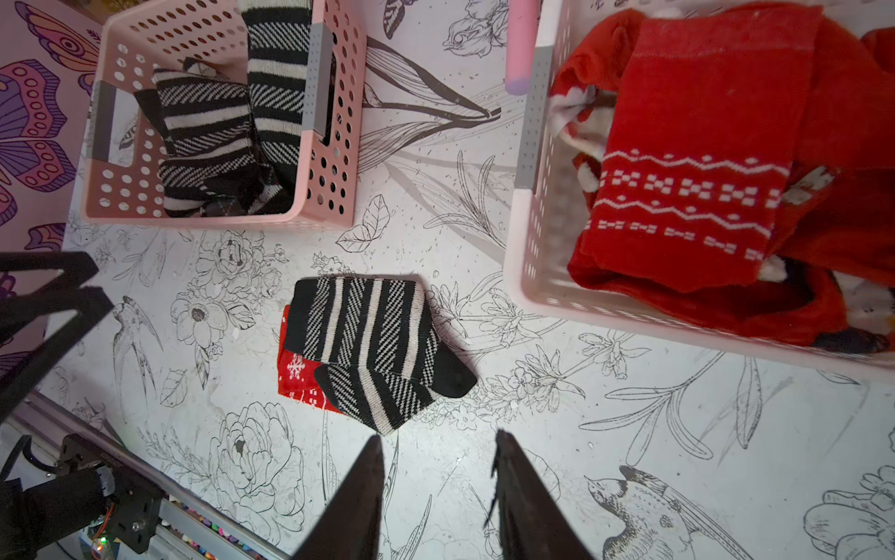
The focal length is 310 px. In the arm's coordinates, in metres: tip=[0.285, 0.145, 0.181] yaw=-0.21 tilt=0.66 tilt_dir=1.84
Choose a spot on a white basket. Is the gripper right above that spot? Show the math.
White basket: pixel (545, 257)
Spot straight below the gripper: (512, 366)
Gap right in the picture ~ 0.029 m
Gap up in the picture ~ 0.081 m
Picture right, in the arm's axes = (cos(yaw), sin(yaw)) = (cos(-0.21), sin(-0.21)) = (0.978, -0.208)
Picture up, in the arm's axes = (-sin(yaw), cos(yaw)) = (0.208, 0.978)
Move = gap right * picture right + gap up * picture up = 0.029 * (0.978, -0.208) + 0.081 * (0.208, 0.978) = (0.045, 0.073) m
Goal = tip + move = (0.285, 0.145) + (0.045, 0.073) = (0.330, 0.218) m
Length of the move = sqrt(0.045**2 + 0.073**2) = 0.086 m
Lined up (within 0.02 m)? 0.086 >= 0.02, so no
